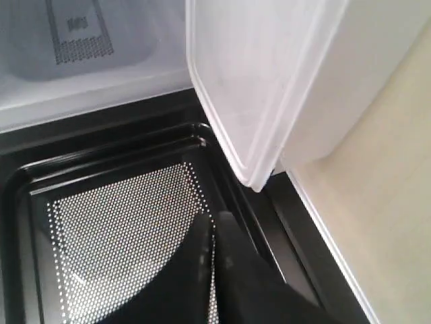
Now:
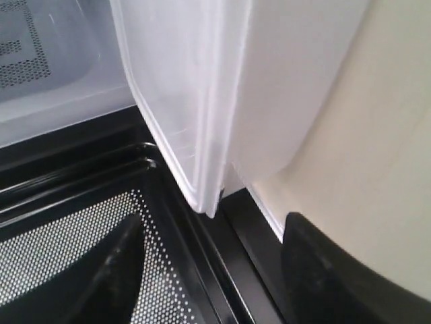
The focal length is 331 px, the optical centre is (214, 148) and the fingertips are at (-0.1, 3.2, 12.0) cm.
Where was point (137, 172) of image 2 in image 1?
[190, 147]
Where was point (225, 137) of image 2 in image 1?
[290, 124]
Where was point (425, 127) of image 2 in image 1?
out of view
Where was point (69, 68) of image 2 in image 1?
[130, 48]
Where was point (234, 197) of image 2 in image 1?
[276, 177]
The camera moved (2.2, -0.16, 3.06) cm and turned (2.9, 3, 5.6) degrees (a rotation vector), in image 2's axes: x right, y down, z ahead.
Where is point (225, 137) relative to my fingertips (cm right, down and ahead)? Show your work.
Match in image 1: (290, 124)
Lens distortion: small
Corrected for the turn = (290, 124) rotated by (-2.9, -3, -5.6) degrees = (270, 135)
Parallax in x = 270 - 225 = 45 px
Pixels from centre = 270 - 214 = 56 px
Depth = (focal length × move right - pixels from centre × move ahead) / parallax = (331 × 2.2 - 56 × 3.06) / 45 = (728.2 - 171.36) / 45 = 556.84 / 45 = 12.4 cm
Right of the camera = (x - centre x) × depth / focal length = (225 - 214) × 12.4 / 331 = 0.4 cm
Down from the camera = (y - centre y) × depth / focal length = (137 - 148) × 12.4 / 331 = -0.4 cm
From the fingertips = (right, down, depth) - fingertips = (0.4, -0.4, 12.4) - (-0.1, 3.2, 12.0) = (0.5, -3.6, 0.4) cm
Between the fingers? no
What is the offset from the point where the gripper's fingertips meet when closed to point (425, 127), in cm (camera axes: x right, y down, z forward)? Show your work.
Match in image 1: out of view, so can't triangulate
Depth by eye ≈ 11.8 cm
Right of the camera = (x - centre x) × depth / focal length = (425 - 214) × 11.8 / 331 = 7.5 cm
Down from the camera = (y - centre y) × depth / focal length = (127 - 148) × 11.8 / 331 = -0.7 cm
From the fingertips = (right, down, depth) - fingertips = (7.5, -0.7, 11.8) - (-0.1, 3.2, 12.0) = (7.6, -3.9, -0.2) cm
Between the fingers? no
